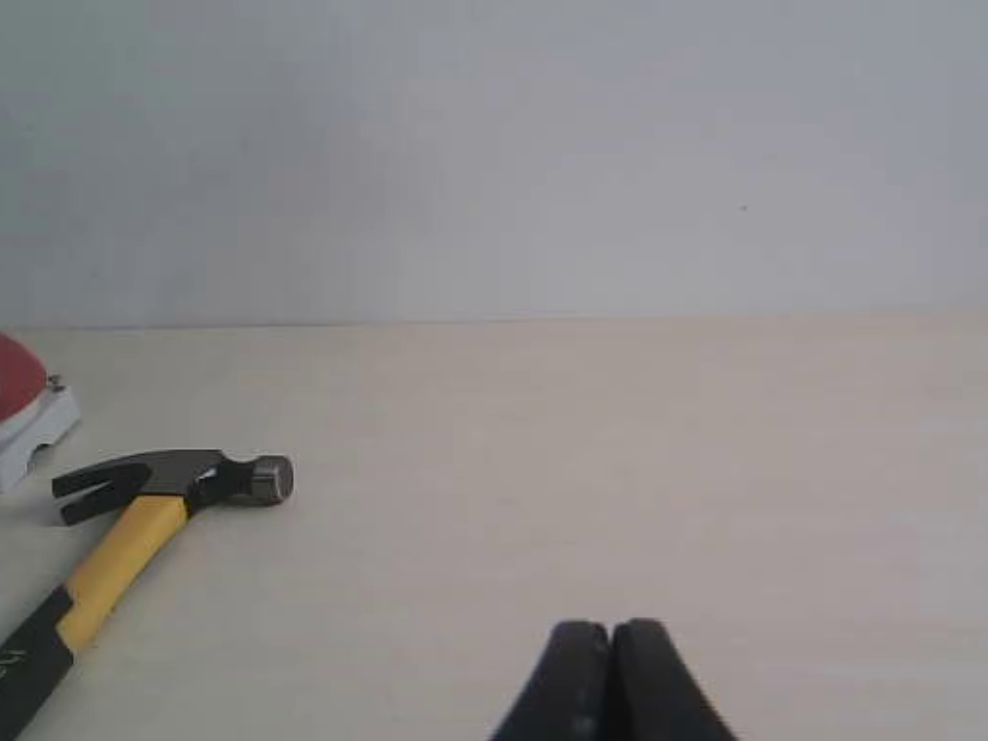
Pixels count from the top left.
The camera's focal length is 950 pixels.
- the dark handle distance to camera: 37.5 cm
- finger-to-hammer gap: 41.6 cm
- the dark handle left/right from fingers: left by 22.1 cm
